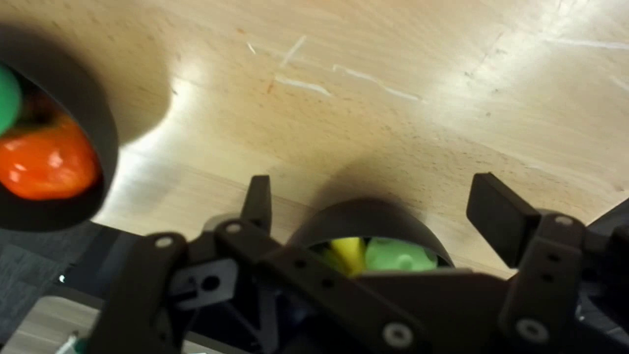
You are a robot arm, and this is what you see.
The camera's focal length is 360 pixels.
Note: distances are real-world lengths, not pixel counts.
Query: I want to know how far the spot at pixel <354, 151> is from the spot at pixel <613, 198>.
Result: Looks like 228 millimetres.
Query: How far apart are the spot at pixel <392, 281> and the spot at pixel <454, 327> in real space, point to point?
Result: It comes to 18 millimetres.
Query: distance camera the spot at pixel <354, 151>
Result: 295 millimetres or so.
Query: Estimate how far from the lens the spot at pixel <68, 252> is.
Result: The depth is 1587 millimetres.
Query: Which of the spot at pixel <571, 242> or the spot at pixel <454, 327> is the shorter distance from the camera?
Result: Going with the spot at pixel <454, 327>.
Query: Do you think the spot at pixel <392, 281> or the spot at pixel <613, 198> is closer to the camera?
Result: That would be the spot at pixel <392, 281>.
Query: Along the viewing direction, how far away is the spot at pixel <402, 295>?
Result: Close to 87 millimetres.
